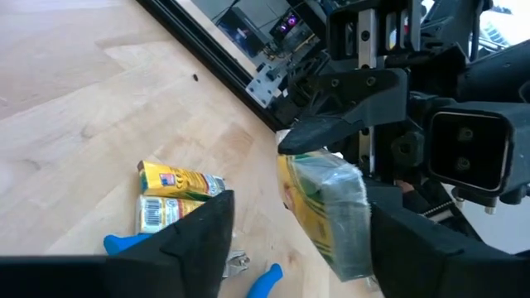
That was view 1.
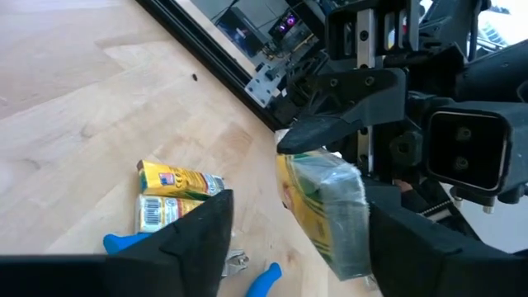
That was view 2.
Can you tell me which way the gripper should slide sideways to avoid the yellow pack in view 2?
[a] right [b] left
a

